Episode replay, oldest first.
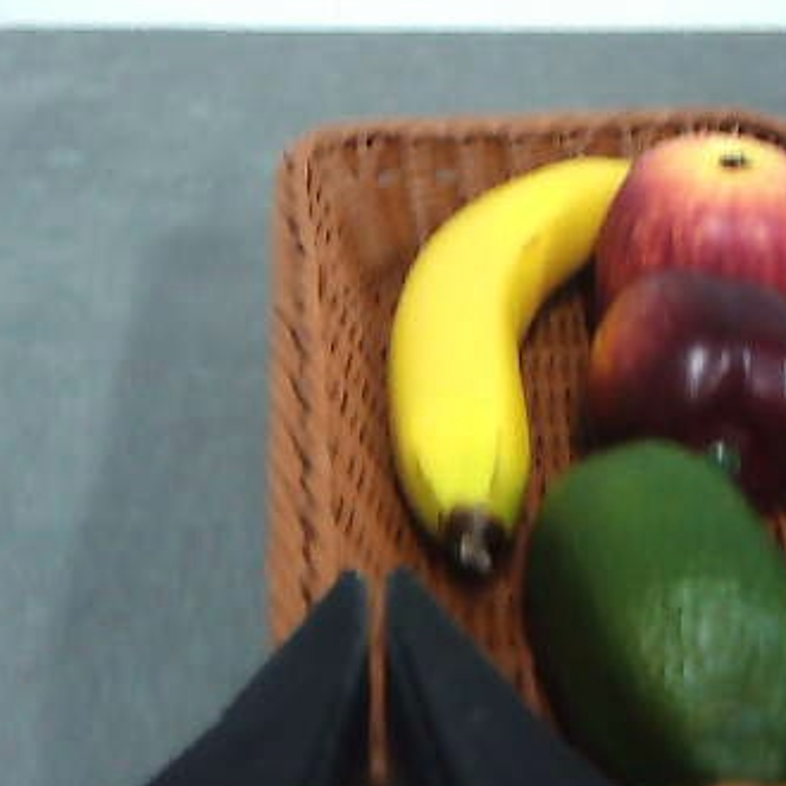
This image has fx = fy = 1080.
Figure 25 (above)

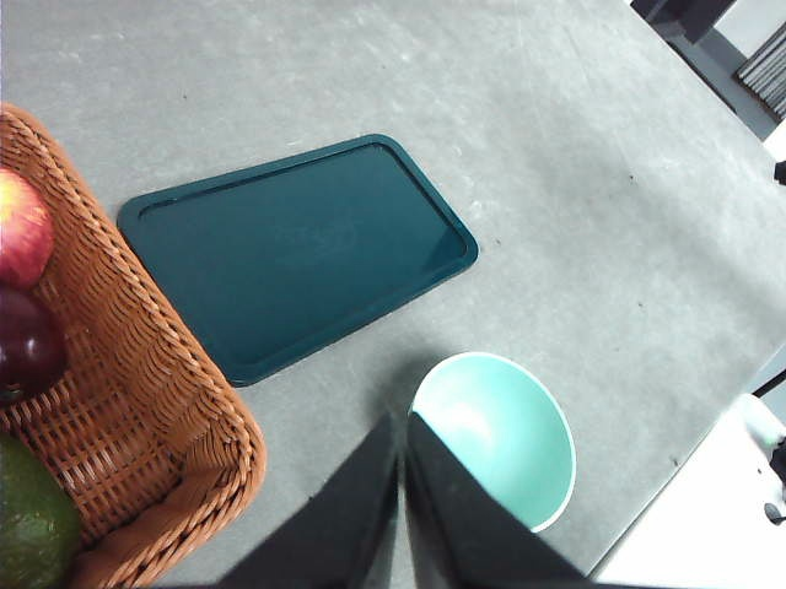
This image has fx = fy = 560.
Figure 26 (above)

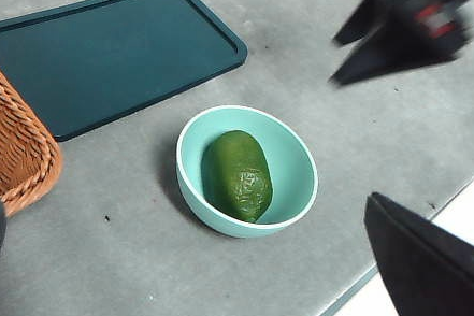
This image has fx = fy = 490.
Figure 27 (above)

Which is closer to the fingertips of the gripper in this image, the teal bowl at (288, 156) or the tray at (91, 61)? The teal bowl
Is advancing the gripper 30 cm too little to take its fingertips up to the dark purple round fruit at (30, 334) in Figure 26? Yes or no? No
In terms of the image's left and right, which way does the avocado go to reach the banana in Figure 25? Left
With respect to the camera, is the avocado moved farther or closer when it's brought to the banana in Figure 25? Farther
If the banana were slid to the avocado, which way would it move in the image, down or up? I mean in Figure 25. Down
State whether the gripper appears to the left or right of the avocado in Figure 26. Right
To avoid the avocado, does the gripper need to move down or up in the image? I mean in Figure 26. Up
